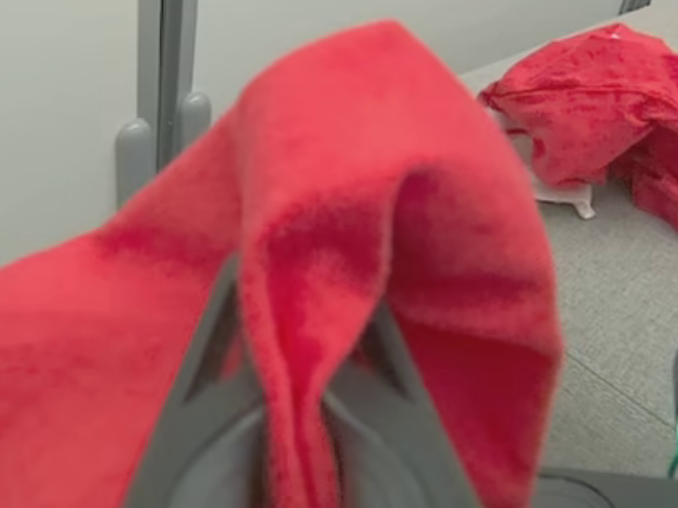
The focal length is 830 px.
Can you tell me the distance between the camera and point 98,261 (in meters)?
0.124

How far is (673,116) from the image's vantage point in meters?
0.453

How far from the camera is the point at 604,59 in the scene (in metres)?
0.474

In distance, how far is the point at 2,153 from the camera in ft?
2.212

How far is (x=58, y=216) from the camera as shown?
0.757 metres

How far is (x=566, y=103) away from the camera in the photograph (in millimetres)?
475

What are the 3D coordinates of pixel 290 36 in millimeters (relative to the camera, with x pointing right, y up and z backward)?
(-53, 237, -883)

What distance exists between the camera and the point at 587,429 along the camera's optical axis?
1.427 feet

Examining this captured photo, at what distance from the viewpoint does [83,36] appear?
674 mm

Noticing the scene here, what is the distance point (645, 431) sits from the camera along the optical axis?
1.379ft

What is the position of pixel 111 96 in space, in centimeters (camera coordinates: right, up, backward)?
(-20.7, 14.3, -73.4)
